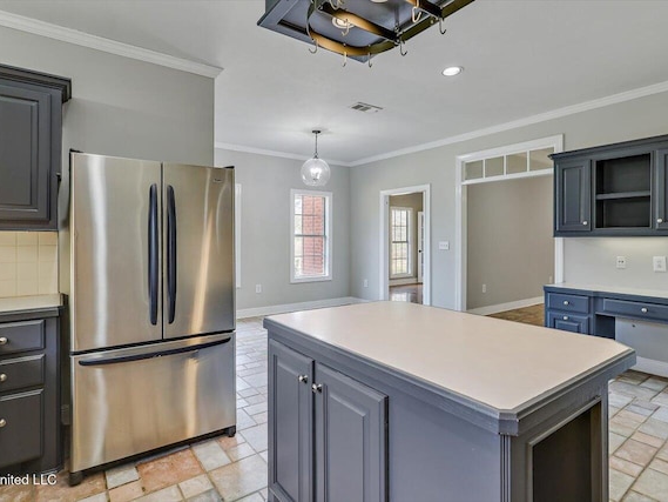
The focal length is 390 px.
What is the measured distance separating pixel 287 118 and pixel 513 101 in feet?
8.11

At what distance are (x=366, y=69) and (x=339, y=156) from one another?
3.60 meters

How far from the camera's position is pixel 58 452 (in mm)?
2141

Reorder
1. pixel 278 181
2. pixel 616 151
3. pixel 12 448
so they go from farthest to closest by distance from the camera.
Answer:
pixel 278 181
pixel 616 151
pixel 12 448

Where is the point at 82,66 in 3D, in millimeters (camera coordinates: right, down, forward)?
(-1712, -1257, 2658)

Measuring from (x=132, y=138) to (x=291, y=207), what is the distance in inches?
155

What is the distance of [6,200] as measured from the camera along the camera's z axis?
82.9 inches

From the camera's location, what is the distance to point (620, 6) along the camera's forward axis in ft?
7.91

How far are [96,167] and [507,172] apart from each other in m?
4.49

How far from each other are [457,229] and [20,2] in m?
4.96

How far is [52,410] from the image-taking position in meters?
2.11

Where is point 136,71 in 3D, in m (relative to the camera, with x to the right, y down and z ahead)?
(-1.44, -1.31, 2.85)

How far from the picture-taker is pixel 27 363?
2041 mm

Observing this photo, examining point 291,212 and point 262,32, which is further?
point 291,212

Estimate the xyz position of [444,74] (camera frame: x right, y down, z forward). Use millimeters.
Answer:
(951, -1519, 3388)

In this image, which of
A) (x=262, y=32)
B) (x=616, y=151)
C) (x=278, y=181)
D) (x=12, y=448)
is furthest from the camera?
(x=278, y=181)

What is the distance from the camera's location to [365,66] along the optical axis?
322cm

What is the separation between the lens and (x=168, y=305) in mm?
2323

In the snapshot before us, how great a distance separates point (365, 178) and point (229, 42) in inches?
179

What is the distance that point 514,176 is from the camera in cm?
482

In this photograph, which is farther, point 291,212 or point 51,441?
point 291,212

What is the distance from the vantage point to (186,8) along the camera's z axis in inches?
94.1

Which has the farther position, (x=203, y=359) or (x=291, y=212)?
(x=291, y=212)
